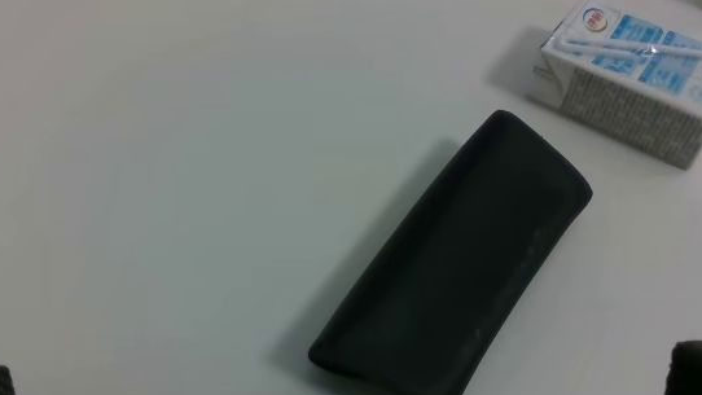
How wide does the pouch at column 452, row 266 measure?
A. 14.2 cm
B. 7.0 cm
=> B
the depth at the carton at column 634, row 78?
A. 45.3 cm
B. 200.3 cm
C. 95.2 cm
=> A
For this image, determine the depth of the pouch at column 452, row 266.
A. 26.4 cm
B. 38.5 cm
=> B
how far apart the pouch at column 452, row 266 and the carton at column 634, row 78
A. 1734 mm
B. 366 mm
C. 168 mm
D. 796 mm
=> C
